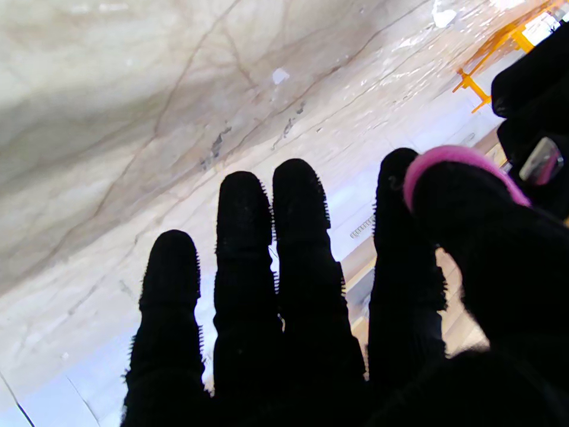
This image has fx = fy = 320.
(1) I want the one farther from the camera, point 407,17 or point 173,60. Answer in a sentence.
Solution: It would be point 407,17.
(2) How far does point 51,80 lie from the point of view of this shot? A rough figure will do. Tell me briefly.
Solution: Estimated at 0.08m.
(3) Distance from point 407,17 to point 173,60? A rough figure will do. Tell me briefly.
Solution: About 0.14m apart.
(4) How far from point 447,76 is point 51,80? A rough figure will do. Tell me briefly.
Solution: Looks like 0.40m.
